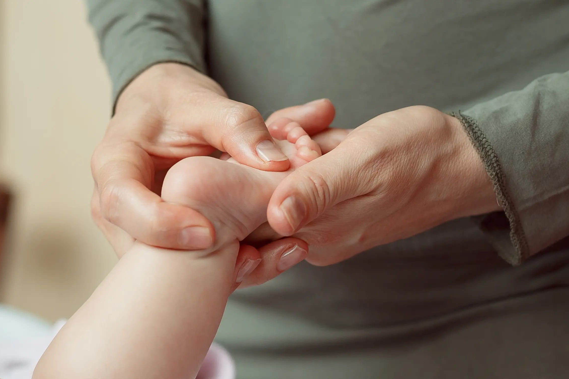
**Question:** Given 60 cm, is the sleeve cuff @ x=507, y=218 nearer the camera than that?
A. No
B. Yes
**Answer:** B

